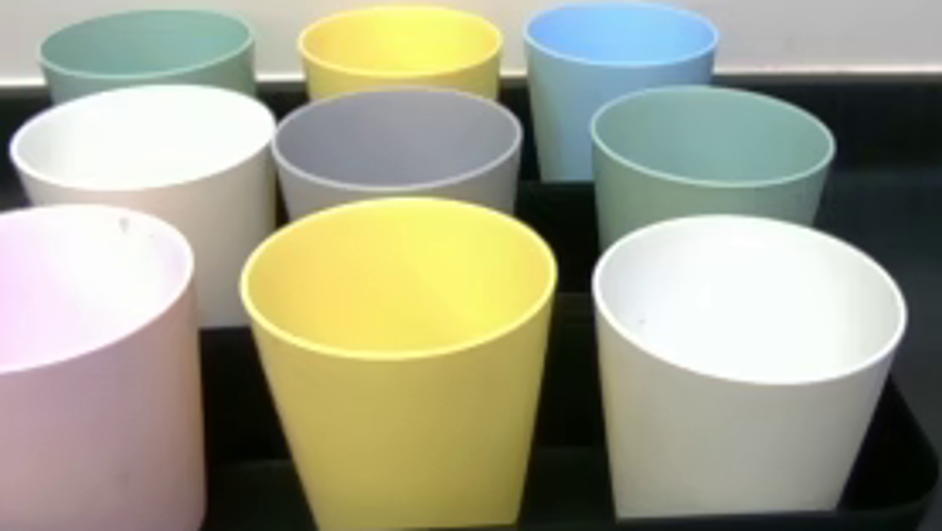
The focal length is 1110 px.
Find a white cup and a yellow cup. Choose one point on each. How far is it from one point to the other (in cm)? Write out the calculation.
White cup: at (749, 311), depth ≈ 30.4 cm
Yellow cup: at (396, 287), depth ≈ 29.6 cm
Gap in the image plane ≈ 9.6 cm
Depth gap = 30.4 - 29.6 = 0.8 cm
Straight-line distance = √(gap in the image plane² + depth gap²) = √(9.6² + 0.8²) = 9.6 cm
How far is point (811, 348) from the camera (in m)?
0.297
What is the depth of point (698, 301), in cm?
30.4
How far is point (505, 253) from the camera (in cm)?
28.3
